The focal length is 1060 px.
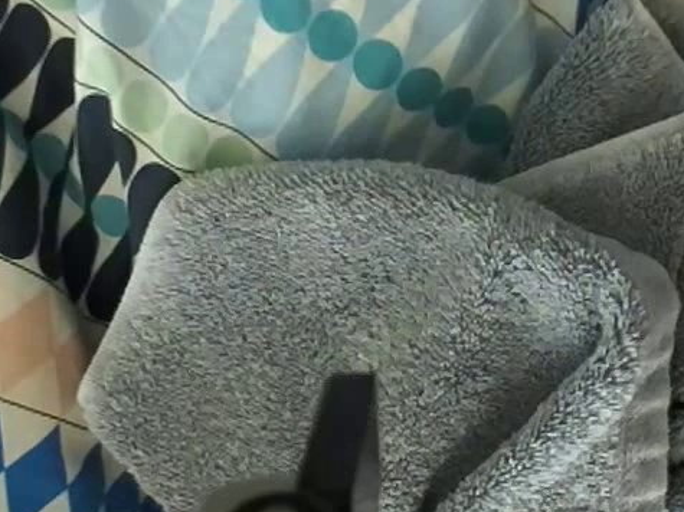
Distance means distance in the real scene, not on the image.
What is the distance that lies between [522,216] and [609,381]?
0.060 metres

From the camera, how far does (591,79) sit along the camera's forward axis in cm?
36.1

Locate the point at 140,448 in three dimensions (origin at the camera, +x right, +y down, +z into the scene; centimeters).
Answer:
(-7.2, 7.0, 39.6)

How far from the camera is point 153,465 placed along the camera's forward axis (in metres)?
0.398

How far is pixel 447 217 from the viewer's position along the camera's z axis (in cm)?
34.5

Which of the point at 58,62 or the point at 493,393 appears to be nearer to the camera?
the point at 493,393

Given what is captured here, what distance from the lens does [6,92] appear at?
400 millimetres

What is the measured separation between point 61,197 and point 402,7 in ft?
0.507

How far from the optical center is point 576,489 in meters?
0.345

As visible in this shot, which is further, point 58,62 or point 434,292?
point 58,62

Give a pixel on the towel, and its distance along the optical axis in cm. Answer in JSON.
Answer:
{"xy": [344, 308], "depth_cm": 37.4}

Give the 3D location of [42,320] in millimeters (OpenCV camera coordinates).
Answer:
(-107, 23, 397)

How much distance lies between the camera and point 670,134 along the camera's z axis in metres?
0.347

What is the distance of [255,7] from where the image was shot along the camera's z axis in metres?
0.353

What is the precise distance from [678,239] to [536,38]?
0.092 meters

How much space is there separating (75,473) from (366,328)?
0.127 meters

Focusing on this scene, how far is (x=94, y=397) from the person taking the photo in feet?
1.291
